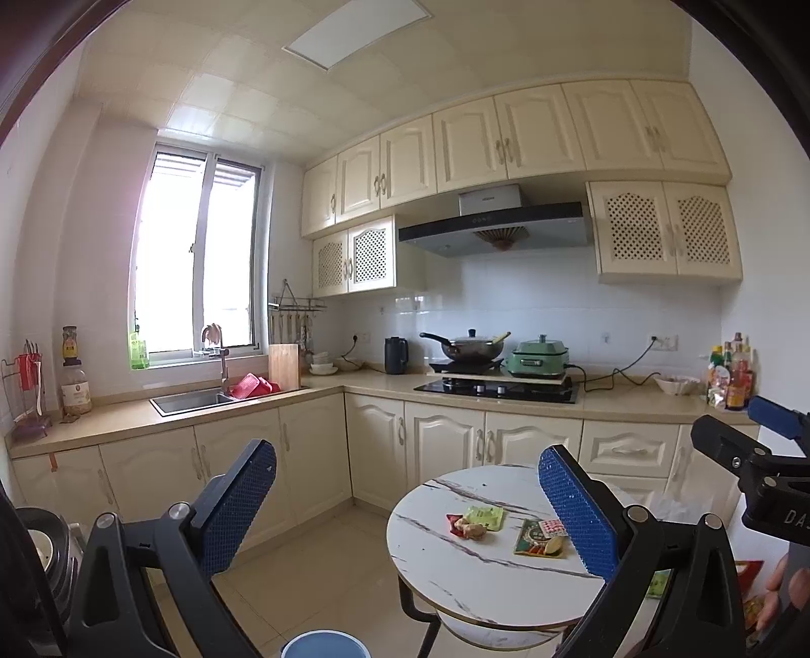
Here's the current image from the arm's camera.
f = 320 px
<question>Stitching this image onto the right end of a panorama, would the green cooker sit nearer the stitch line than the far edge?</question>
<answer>no</answer>
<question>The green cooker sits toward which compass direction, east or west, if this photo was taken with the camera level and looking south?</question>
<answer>west</answer>
